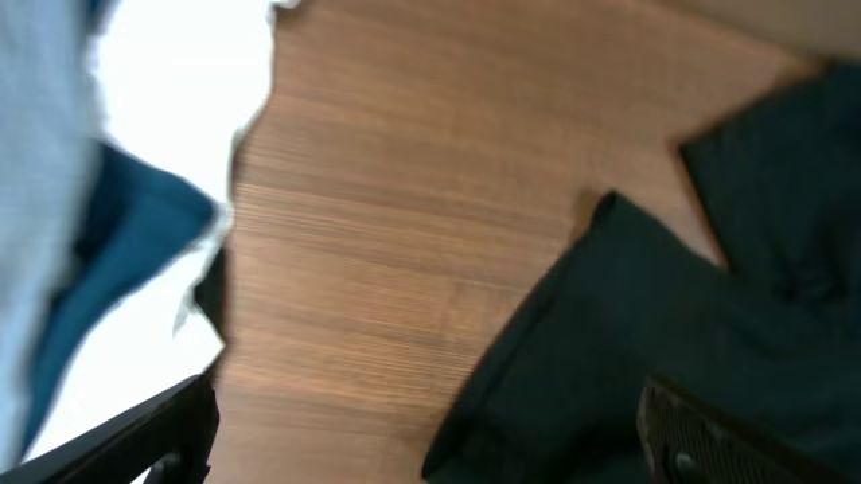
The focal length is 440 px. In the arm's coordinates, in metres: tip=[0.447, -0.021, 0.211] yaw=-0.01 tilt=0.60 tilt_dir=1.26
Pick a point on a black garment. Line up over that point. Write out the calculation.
Black garment: at (635, 311)
Where the gripper would land: (367, 323)
Gap right in the image ≈ 0.218 m
Gap up in the image ≈ 0.008 m
Image right, in the arm's axes = (cos(yaw), sin(yaw)) = (cos(-0.01), sin(-0.01)) = (1.000, -0.010)
Image up, in the arm's axes = (-sin(yaw), cos(yaw)) = (0.010, 1.000)
Move = gap right · image right + gap up · image up = 0.218 · (1.000, -0.010) + 0.008 · (0.010, 1.000) = (0.218, 0.006) m
Goal = tip + move = (0.447, -0.021) + (0.218, 0.006) = (0.665, -0.015) m
Length of the move = √(0.218² + 0.006²) = 0.218 m
Lined up already (within 0.02 m)? 0.218 ≥ 0.02, so no
